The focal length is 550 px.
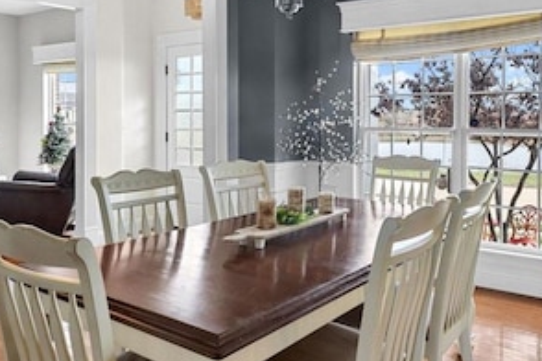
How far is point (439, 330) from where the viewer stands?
211cm

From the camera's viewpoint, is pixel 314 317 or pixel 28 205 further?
pixel 28 205

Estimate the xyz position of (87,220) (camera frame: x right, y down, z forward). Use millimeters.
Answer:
(-1772, 366, 5619)

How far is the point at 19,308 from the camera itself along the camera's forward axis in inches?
58.6

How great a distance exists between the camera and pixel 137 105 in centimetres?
655

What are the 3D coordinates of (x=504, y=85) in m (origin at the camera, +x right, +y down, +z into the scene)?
(1.78, -0.72, 4.04)

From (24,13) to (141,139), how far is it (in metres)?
3.33

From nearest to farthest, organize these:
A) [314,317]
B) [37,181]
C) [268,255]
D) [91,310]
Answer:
[91,310]
[314,317]
[268,255]
[37,181]

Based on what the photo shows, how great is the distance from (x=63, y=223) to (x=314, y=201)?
3229 mm

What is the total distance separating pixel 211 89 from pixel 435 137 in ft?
6.26

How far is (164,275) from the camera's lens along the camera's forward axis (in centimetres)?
188

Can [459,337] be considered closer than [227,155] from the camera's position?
Yes

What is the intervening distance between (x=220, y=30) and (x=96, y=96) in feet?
6.68

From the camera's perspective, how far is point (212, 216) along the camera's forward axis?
3.01 meters

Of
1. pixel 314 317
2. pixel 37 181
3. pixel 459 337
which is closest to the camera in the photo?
pixel 314 317

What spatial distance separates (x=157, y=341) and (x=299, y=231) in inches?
43.1

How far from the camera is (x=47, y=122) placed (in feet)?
27.3

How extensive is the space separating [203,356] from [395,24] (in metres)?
3.56

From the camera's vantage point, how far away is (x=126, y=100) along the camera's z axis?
643cm

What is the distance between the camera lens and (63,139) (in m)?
7.92

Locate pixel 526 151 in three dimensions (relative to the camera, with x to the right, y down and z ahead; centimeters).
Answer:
(192, -22, 400)

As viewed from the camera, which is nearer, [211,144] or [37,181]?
[211,144]

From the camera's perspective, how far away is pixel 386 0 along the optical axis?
14.3ft
